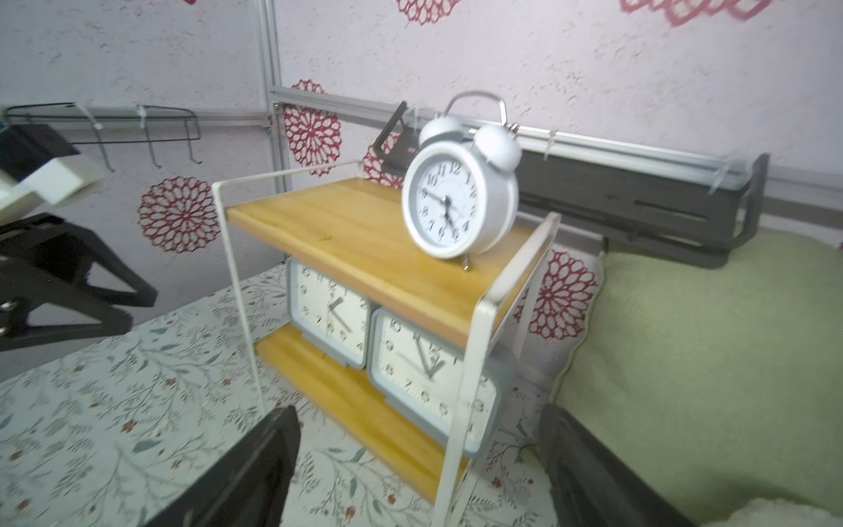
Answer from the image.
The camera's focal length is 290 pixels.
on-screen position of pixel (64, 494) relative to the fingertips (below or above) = below
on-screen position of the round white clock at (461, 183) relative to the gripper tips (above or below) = above
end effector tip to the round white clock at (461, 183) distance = 16.6 cm
